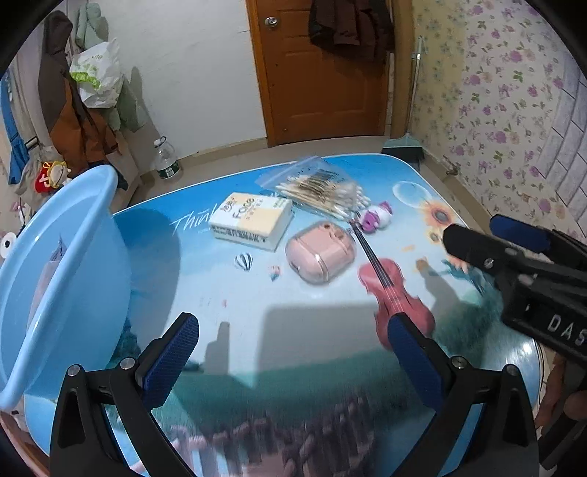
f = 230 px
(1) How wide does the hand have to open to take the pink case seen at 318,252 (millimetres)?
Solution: 46 mm
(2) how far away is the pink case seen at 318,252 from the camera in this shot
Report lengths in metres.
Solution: Estimated at 0.150 m.
